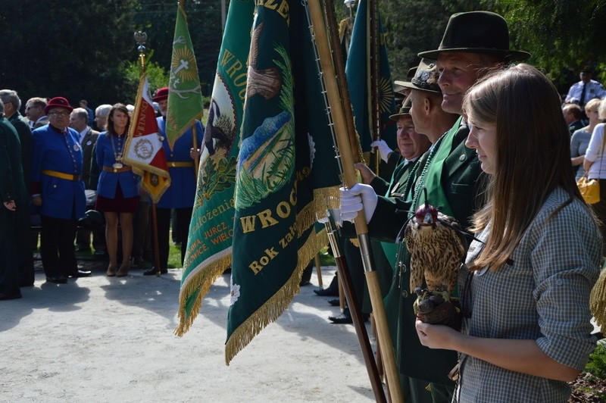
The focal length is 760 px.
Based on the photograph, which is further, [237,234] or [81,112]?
[81,112]

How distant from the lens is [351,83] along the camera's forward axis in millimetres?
6426

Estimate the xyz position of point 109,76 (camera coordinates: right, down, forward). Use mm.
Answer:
(-8974, -5778, 35312)

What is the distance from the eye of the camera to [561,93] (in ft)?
72.4

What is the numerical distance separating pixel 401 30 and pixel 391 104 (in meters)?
14.5

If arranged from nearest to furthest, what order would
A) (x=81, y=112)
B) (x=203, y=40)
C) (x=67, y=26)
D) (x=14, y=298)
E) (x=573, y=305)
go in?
1. (x=573, y=305)
2. (x=14, y=298)
3. (x=81, y=112)
4. (x=67, y=26)
5. (x=203, y=40)

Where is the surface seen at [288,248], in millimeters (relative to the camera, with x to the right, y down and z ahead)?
(-62, 209, 3359)

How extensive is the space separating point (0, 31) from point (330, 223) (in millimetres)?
34598

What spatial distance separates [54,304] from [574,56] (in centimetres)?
600

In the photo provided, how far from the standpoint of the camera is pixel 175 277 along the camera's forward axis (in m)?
9.77

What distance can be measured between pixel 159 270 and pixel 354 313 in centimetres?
690

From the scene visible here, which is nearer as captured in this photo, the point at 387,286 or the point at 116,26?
the point at 387,286

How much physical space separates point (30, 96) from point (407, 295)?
108 feet

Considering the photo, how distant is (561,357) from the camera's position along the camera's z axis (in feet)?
6.30

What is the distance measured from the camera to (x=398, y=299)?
312 centimetres

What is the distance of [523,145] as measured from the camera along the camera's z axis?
204cm

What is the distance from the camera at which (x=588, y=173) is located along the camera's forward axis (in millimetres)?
8383

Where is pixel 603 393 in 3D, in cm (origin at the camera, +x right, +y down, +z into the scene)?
(181, 116, 459)

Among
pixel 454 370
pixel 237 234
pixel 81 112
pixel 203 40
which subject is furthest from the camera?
pixel 203 40

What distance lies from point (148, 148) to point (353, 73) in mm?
3883

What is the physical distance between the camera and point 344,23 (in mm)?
7711

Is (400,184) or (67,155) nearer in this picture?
(400,184)

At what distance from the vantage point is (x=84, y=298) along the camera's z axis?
861 centimetres
